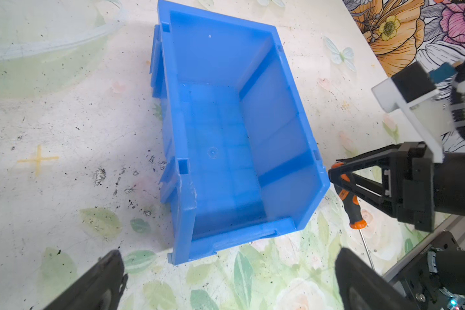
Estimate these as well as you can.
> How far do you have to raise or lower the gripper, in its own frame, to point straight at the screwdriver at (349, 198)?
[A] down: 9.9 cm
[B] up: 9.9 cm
[A] down: 9.9 cm
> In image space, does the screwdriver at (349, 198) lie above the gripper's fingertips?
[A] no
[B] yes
[B] yes
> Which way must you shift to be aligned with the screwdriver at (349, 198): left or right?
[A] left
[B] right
[B] right
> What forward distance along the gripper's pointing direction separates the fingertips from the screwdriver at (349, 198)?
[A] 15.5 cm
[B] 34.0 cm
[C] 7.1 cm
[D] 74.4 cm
[A] 15.5 cm
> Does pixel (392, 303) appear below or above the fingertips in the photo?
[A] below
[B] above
[A] below
